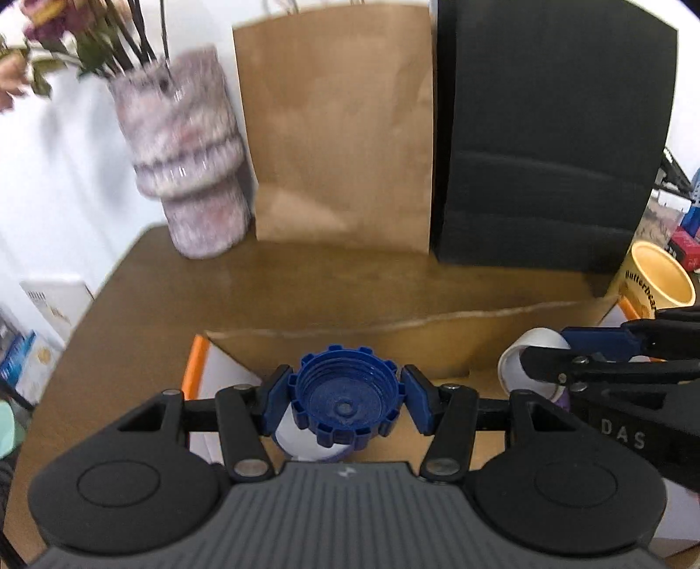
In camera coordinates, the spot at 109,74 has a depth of 204mm.
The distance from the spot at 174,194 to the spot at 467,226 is 300mm.
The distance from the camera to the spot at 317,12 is 221mm.
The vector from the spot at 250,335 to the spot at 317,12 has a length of 291mm.
